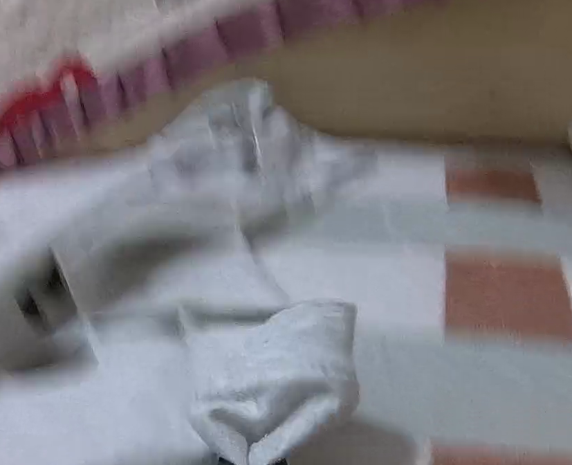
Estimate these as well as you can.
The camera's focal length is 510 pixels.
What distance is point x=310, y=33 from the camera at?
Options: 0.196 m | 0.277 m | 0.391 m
0.391 m
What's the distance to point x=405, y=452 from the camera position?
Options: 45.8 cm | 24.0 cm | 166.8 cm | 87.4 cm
24.0 cm
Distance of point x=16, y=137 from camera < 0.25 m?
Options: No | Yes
No
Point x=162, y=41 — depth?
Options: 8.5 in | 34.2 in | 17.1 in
17.1 in
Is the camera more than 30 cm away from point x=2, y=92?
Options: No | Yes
Yes
